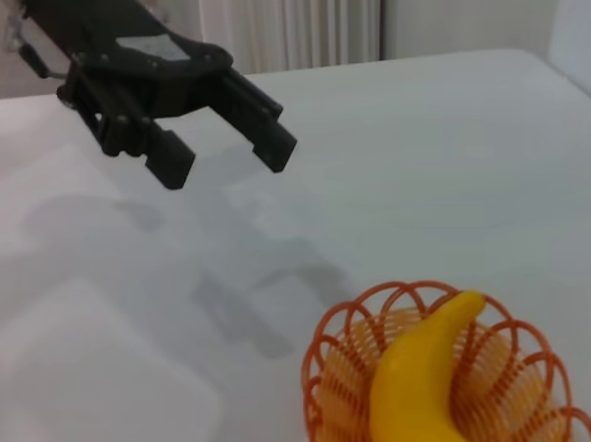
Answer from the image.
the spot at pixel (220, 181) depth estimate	590 mm.
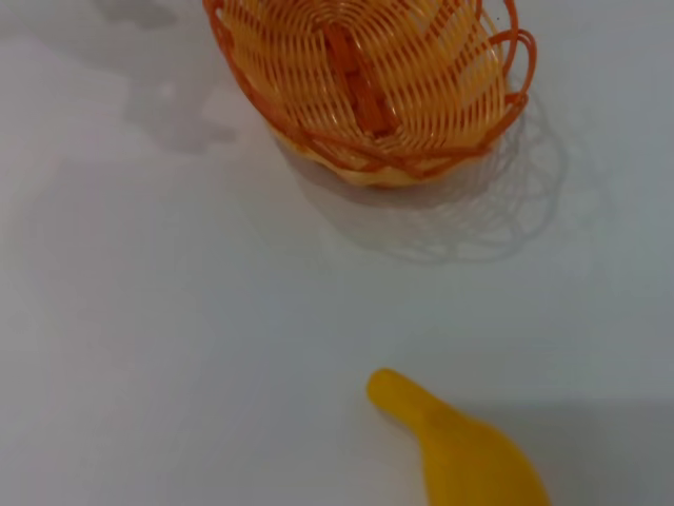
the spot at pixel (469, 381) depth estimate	227 mm.
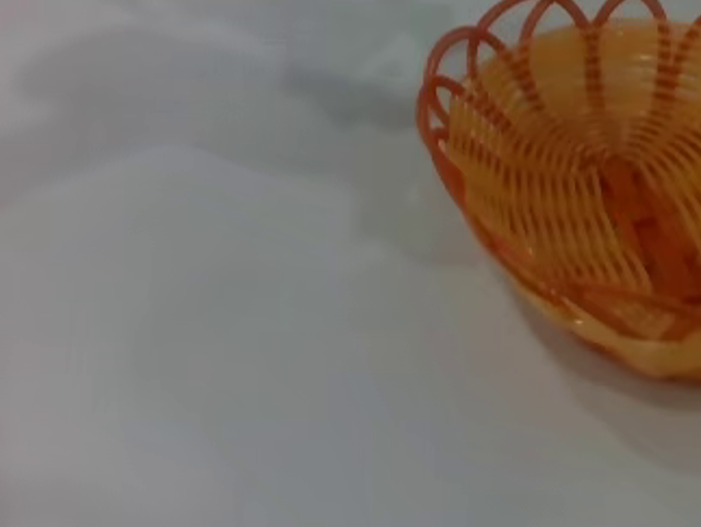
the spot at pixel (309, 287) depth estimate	413 mm.
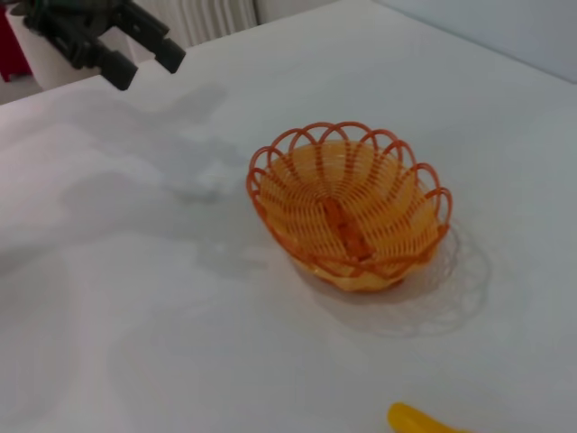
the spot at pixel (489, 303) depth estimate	334 mm.
